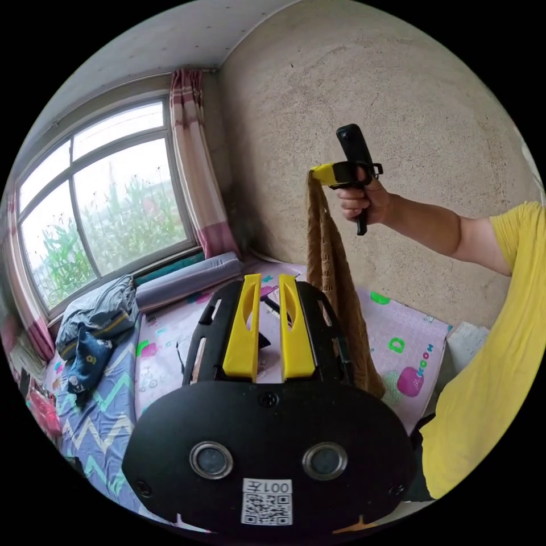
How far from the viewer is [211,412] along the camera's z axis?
0.041 metres

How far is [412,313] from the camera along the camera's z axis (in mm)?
717

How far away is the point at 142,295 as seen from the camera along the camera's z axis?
104.2 centimetres

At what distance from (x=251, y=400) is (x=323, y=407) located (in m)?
0.026

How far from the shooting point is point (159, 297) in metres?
1.108

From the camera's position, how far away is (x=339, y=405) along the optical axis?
44mm

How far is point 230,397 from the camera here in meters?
0.047

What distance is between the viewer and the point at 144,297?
1046mm

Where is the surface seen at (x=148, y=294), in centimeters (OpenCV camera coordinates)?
(-103.2, 13.7, 106.4)

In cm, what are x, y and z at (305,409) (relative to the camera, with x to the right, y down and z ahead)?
(1.1, 4.6, 4.4)

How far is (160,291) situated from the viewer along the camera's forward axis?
1109mm

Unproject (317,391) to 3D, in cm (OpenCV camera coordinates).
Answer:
(1.6, 4.2, 4.9)

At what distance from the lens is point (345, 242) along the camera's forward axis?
3.017ft
